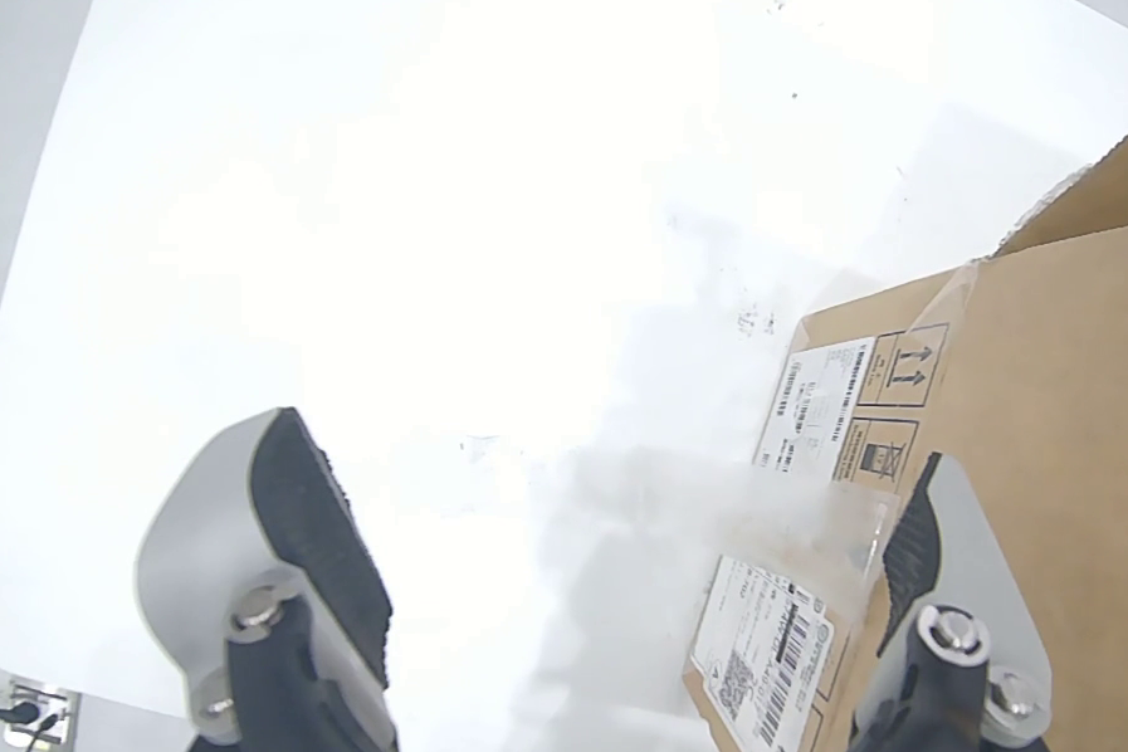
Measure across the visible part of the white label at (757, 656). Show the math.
Actual size: about 7.8 cm
Edges: (734, 736), (781, 579)
Apparent size = sqrt((781 - 734)^2 + (736 - 579)^2) = 164 px
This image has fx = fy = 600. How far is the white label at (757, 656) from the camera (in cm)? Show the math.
Depth = focal length * actual size / apparent size = 600 * 7.8 / 164 = 28.5 cm
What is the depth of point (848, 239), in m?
0.367
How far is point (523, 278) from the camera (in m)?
0.343
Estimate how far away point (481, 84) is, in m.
0.332
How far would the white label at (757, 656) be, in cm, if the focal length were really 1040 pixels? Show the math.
Depth = focal length * actual size / apparent size = 1040 * 7.8 / 164 = 49.5 cm
